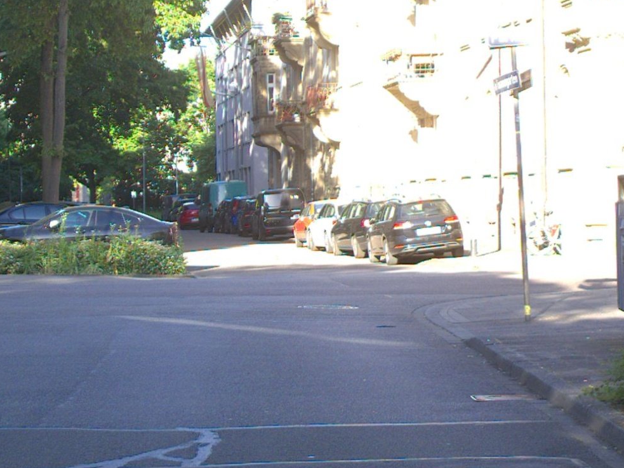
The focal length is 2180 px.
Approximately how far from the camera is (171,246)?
4246cm

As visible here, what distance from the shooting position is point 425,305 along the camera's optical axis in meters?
28.1

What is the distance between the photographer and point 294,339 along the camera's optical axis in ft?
71.1

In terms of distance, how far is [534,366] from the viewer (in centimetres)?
1753

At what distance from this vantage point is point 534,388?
1678 cm

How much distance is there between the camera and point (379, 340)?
21.9m

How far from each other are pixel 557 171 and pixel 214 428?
34942 millimetres

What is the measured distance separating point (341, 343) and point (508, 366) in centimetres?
283

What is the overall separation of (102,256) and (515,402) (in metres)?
27.3

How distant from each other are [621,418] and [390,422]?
162 cm

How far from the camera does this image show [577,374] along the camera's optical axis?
1661 centimetres

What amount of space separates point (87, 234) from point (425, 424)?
33.2 m

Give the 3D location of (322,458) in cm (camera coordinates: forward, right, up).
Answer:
(1257, 6, -129)

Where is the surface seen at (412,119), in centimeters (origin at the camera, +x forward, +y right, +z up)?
(7601, 352, 397)

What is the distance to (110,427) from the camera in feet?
46.8

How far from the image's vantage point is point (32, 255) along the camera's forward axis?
4195 cm

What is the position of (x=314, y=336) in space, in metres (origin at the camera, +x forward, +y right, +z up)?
(22.21, 0.03, -1.04)
